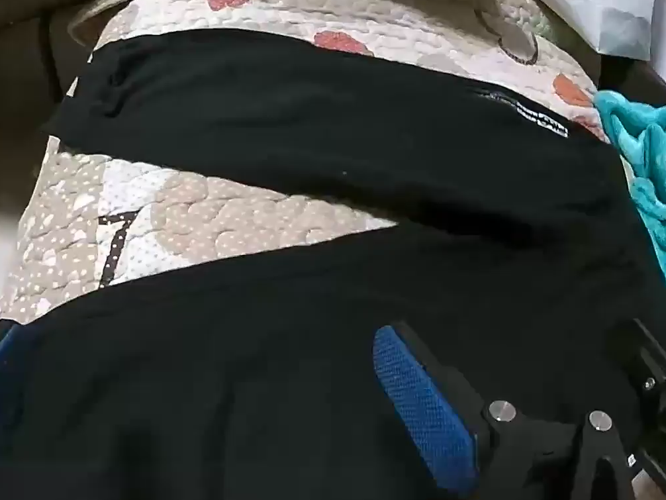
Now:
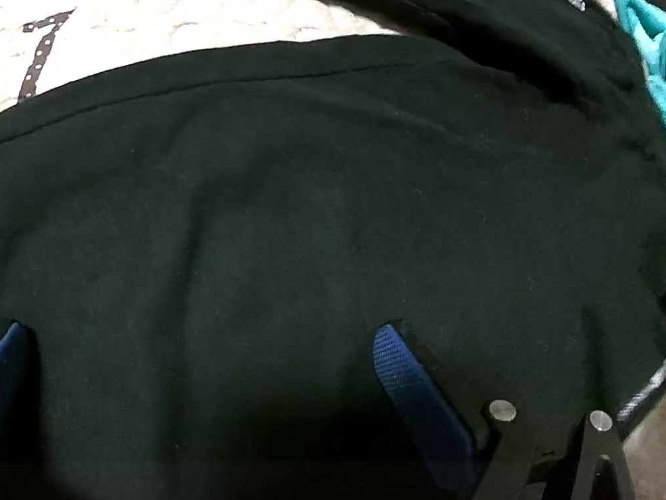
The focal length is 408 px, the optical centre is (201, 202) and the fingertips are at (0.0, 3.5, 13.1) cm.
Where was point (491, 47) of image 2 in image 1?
[463, 219]
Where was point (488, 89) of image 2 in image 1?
[455, 257]
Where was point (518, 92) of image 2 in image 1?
[481, 255]
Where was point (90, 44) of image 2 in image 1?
[154, 244]
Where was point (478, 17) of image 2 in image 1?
[451, 199]
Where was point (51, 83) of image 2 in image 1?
[127, 274]
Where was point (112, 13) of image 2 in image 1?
[169, 217]
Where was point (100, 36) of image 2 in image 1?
[162, 238]
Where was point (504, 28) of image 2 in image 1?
[473, 202]
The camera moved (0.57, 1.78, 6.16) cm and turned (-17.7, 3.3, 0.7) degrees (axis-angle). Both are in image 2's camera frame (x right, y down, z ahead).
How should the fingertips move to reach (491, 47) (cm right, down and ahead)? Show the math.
Match in image 1: (463, 219)
Lens distortion: too large to triangulate
Depth: about 14.8 cm
Right of the camera: about 13.8 cm
Down from the camera: about -7.4 cm
From the fingertips = (right, down, depth) - fingertips = (13.8, -7.4, 14.8) - (0.0, 3.5, 13.1) = (13.8, -10.9, 1.7) cm
Would closing now pinch that exact spot? no
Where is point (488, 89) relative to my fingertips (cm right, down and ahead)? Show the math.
Match in image 1: (455, 257)
Lens distortion: too large to triangulate
Depth: about 14.6 cm
Right of the camera: about 13.0 cm
Down from the camera: about -5.2 cm
From the fingertips = (right, down, depth) - fingertips = (13.0, -5.2, 14.6) - (0.0, 3.5, 13.1) = (13.0, -8.7, 1.5) cm
Would closing now pinch that exact spot? no
